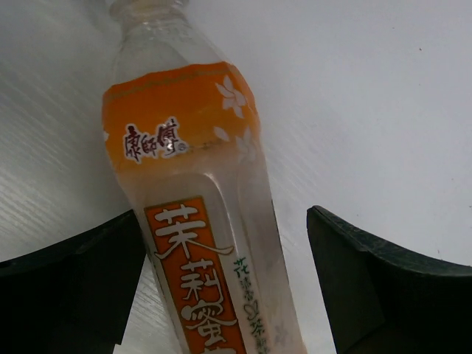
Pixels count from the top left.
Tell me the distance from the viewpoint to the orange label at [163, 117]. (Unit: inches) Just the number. 3.6
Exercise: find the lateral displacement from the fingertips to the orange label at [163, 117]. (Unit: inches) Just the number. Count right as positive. -0.7
